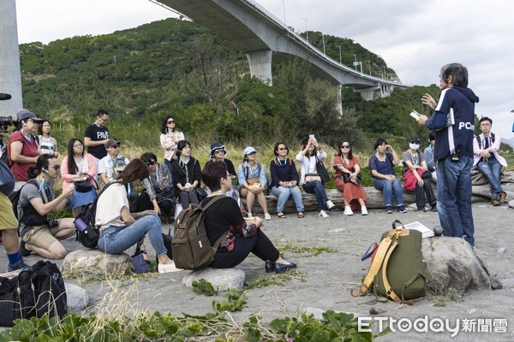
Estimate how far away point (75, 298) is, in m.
4.727
